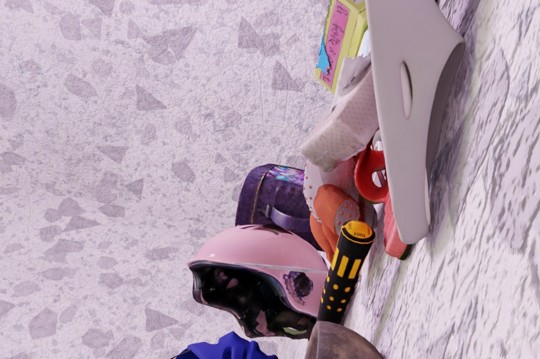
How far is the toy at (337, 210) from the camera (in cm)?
73.8
